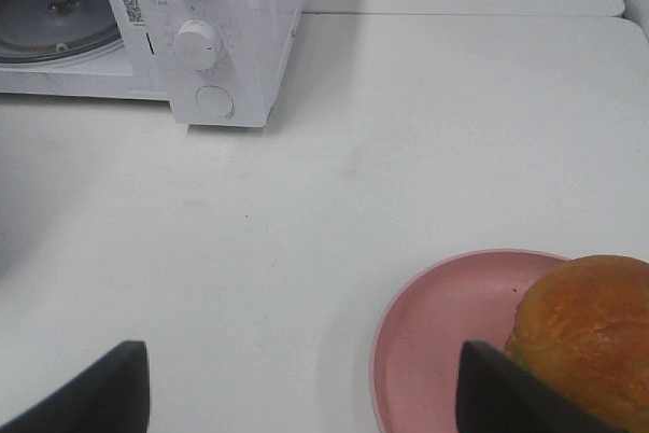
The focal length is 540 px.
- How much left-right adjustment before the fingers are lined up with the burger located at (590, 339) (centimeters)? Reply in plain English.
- Compared with the fingertips, the burger located at (590, 339) sits off to the side by 14.9 cm to the right.
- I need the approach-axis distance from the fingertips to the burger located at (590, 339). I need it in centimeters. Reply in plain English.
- The approach depth from the fingertips to the burger located at (590, 339) is about 13.6 cm.
